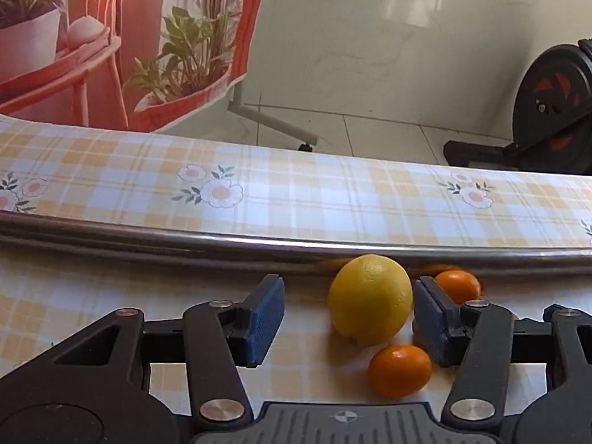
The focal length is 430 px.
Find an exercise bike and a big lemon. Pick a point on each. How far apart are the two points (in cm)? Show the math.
Exercise bike: at (571, 107), depth ≈ 112.3 cm
Big lemon: at (369, 301), depth ≈ 25.9 cm
Offset across the image ≈ 72.0 cm
Depth offset = 112.3 − 25.9 = 86.4 cm
Distance = √(offset across the image² + depth offset²) = √(72.0² + 86.4²) = 112.5 cm
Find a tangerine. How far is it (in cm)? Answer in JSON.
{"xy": [399, 370], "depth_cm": 24.2}
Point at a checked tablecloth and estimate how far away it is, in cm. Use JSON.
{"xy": [71, 312], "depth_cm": 23.7}
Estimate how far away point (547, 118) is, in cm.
123.5
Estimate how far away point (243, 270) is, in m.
0.296
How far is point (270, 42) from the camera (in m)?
1.272
